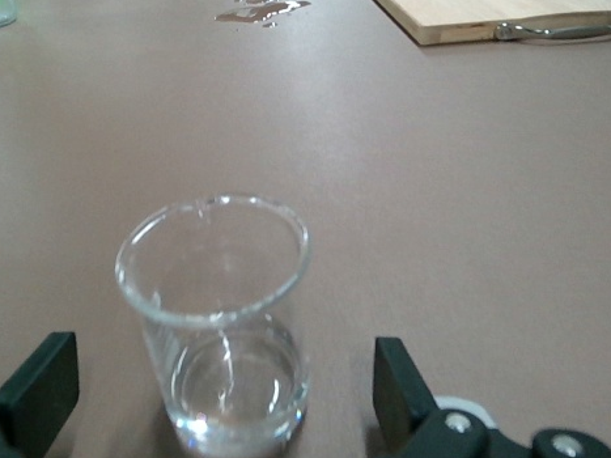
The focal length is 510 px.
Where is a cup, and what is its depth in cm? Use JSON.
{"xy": [209, 271], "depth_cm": 18.9}
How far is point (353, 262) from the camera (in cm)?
20.2
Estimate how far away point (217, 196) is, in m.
0.248
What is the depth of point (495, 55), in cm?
38.2
